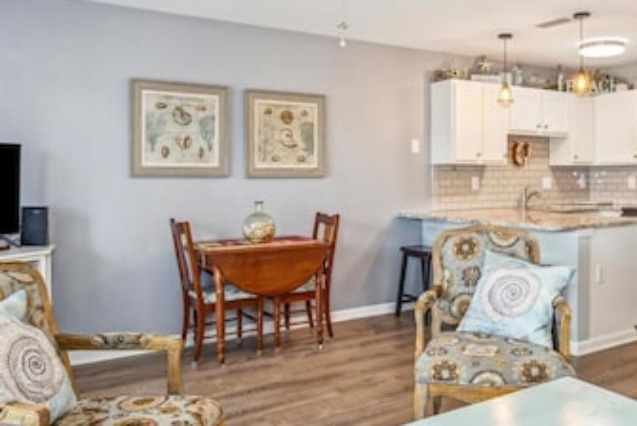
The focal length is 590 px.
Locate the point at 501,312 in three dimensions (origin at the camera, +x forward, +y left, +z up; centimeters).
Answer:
(266, -84, -46)

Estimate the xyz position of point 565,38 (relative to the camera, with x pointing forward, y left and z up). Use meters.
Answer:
(4.61, -2.05, 1.45)

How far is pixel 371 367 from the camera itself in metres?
3.76

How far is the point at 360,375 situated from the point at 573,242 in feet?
5.26

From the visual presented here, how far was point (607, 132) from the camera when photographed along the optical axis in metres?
5.48

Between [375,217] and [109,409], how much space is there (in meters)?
3.25

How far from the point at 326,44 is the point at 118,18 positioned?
1.52 meters

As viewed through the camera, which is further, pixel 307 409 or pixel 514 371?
pixel 307 409

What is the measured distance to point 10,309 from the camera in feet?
6.88

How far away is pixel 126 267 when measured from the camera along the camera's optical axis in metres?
4.26

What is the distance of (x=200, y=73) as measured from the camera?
4.37 meters

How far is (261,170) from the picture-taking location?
460 centimetres

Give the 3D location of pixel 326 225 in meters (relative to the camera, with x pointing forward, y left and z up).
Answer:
(4.43, -0.08, -0.09)

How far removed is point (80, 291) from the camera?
4.14 meters

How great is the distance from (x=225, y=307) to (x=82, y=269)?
0.94 m

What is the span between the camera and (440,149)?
203 inches

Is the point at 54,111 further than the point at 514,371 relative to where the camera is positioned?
Yes

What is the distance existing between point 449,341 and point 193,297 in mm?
2103

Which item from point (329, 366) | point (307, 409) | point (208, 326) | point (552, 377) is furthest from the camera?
point (208, 326)

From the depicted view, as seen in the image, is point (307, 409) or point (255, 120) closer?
point (307, 409)

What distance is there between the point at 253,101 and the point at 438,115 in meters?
1.66

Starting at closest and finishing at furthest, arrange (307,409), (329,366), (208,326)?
(307,409)
(329,366)
(208,326)

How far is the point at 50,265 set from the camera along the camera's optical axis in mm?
3761
